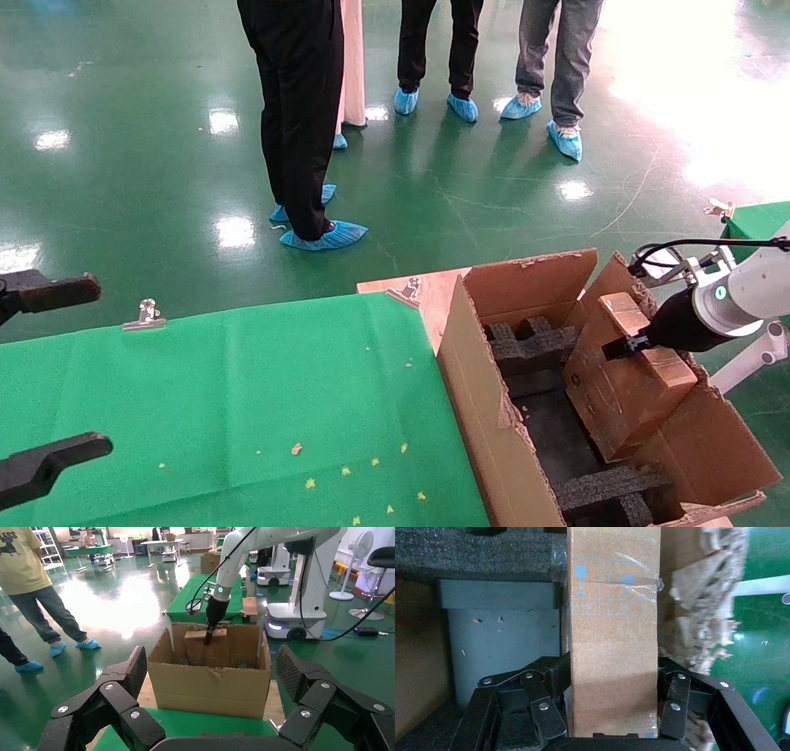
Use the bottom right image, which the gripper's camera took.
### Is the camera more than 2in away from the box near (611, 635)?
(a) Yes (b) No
a

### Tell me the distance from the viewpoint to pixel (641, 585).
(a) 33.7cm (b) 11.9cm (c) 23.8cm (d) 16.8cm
b

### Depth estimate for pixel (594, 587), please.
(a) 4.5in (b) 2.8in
a

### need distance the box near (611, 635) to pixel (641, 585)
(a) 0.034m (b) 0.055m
a

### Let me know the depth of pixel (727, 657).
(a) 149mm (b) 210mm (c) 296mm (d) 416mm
d

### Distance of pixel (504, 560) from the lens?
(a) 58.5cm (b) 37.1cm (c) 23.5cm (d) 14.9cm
c

